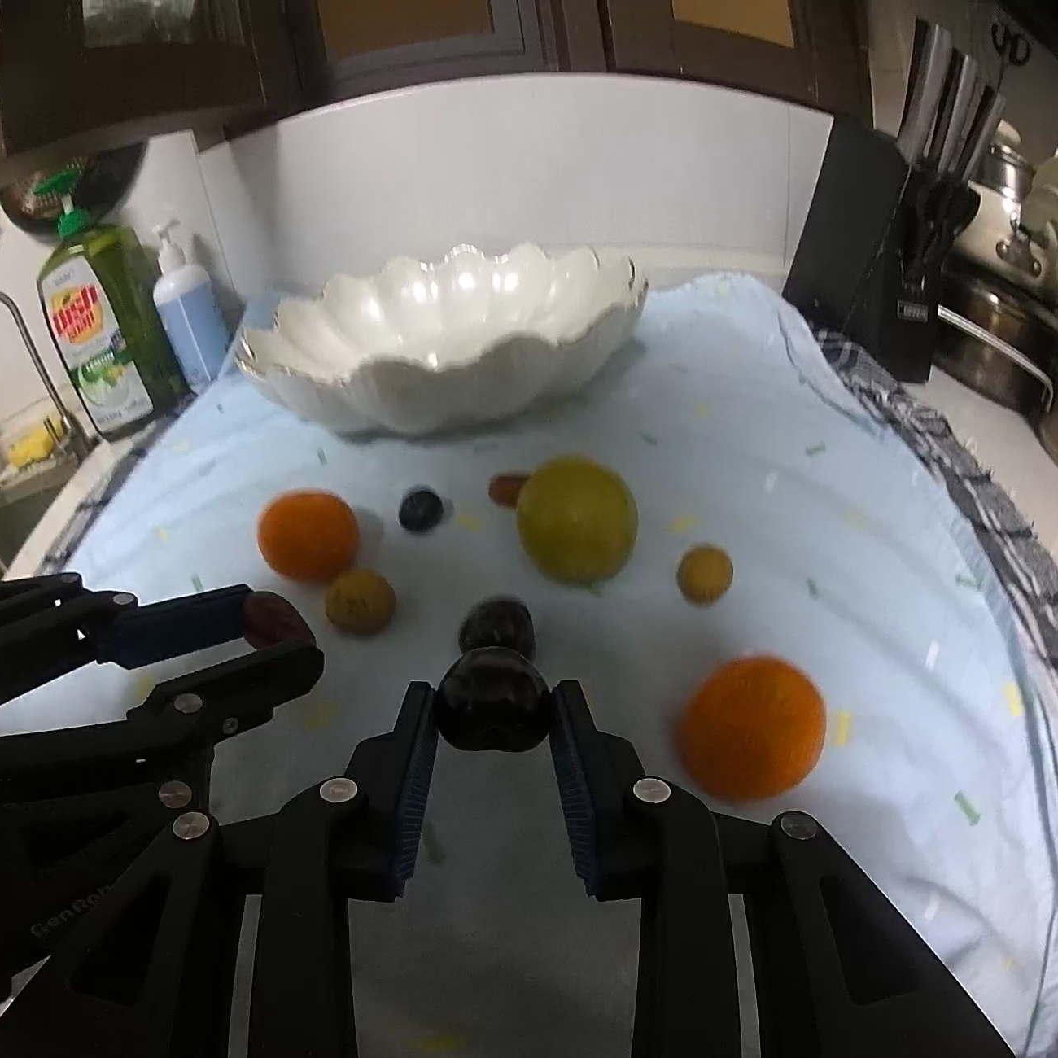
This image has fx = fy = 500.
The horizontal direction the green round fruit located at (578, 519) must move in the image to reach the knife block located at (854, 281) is right.
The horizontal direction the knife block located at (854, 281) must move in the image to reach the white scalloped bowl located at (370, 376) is left.
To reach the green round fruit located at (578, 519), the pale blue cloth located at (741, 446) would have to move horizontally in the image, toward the left.
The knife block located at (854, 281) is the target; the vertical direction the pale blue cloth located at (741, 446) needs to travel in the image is up.
